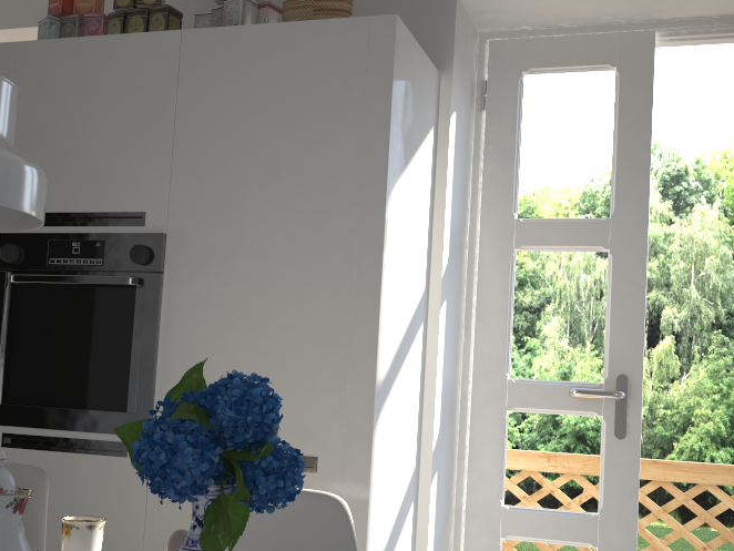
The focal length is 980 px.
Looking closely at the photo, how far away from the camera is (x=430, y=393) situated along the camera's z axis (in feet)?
10.4

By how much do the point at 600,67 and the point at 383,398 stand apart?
150 centimetres

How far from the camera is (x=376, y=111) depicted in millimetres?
2812

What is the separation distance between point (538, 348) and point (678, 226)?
2.24 meters

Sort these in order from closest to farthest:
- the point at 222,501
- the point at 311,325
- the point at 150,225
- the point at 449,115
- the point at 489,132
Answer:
the point at 222,501, the point at 311,325, the point at 150,225, the point at 449,115, the point at 489,132

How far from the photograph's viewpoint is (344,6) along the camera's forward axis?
2949 mm

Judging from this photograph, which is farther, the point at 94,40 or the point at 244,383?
the point at 94,40

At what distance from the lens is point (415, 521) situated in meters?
3.10

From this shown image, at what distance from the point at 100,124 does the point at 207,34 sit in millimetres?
442

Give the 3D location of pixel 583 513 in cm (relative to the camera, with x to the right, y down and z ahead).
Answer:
(73, 80, 327)

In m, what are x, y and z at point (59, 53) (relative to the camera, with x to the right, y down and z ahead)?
(-0.98, -0.71, 3.19)

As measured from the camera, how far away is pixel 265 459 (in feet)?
4.25

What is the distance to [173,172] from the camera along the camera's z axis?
299 centimetres

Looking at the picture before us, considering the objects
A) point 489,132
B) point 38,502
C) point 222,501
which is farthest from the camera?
point 489,132

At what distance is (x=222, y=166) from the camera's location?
2.94 m

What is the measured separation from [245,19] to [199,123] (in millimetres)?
351

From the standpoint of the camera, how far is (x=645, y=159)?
3373 millimetres

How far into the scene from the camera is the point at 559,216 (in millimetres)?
12225

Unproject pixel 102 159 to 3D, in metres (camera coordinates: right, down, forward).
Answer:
(-0.82, -0.36, 3.08)

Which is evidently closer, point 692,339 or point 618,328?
point 618,328

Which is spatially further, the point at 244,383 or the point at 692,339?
the point at 692,339

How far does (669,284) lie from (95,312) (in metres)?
9.93

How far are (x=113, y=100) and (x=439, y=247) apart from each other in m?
1.13
